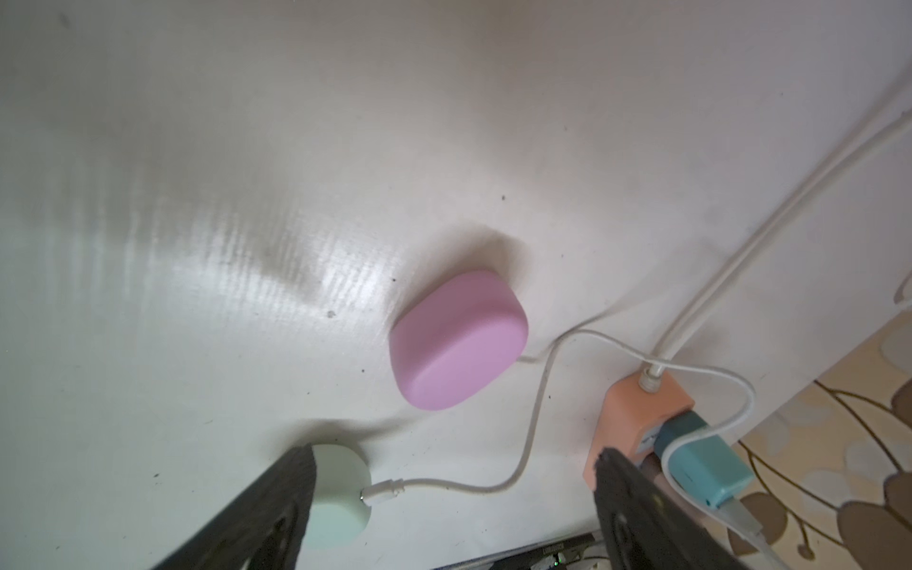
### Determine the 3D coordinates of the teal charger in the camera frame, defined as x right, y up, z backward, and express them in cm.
[15.8, -10.7, -19.7]

